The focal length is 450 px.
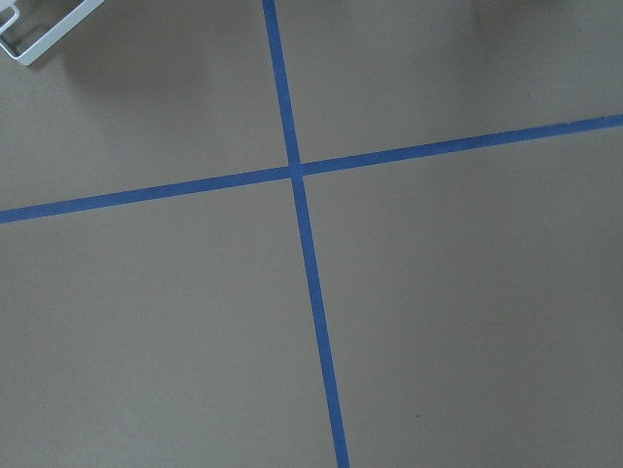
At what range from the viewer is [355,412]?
37.6 cm

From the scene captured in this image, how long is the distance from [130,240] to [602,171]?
1.303ft

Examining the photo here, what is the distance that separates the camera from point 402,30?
0.375 m

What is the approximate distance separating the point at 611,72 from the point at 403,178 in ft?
0.654

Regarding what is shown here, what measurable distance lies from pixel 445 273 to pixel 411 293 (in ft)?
0.109

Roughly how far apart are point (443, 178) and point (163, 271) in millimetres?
243

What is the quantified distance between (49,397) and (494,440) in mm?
370

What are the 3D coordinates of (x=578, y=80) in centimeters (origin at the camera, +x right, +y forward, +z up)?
(22.4, 38.0, 13.1)

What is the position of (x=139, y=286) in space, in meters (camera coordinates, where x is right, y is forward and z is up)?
(-0.141, 0.370, -0.040)

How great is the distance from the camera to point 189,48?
37.0 cm

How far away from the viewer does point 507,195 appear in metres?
0.379

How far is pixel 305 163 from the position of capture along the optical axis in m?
0.373

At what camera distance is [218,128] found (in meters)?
0.371

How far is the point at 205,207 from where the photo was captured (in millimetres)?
371

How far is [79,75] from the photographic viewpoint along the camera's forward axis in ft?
1.204

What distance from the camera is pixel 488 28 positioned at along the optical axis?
0.377 m

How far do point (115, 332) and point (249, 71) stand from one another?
0.240 m

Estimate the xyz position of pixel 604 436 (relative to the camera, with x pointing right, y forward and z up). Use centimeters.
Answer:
(24.8, 38.2, -17.0)
